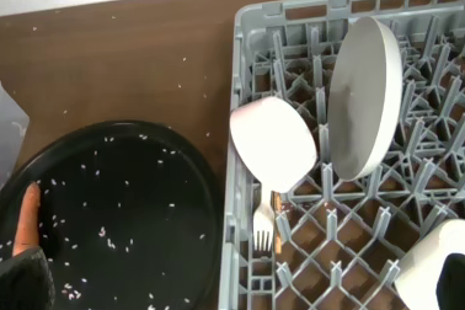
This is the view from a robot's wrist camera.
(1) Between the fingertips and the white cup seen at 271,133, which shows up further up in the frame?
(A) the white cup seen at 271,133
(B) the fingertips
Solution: (A)
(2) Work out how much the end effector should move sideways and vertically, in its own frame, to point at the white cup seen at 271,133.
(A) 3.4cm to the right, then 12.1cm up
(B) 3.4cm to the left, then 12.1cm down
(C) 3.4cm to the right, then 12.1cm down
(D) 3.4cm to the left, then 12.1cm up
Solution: (C)
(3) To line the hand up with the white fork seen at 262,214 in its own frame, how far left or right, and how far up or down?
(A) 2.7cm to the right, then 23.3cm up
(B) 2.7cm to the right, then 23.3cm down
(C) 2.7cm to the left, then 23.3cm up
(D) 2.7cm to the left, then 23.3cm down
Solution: (B)
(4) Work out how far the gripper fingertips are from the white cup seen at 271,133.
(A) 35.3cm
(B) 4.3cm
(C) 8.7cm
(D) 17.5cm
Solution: (A)
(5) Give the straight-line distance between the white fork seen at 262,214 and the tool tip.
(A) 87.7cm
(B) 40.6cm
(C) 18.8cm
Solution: (B)
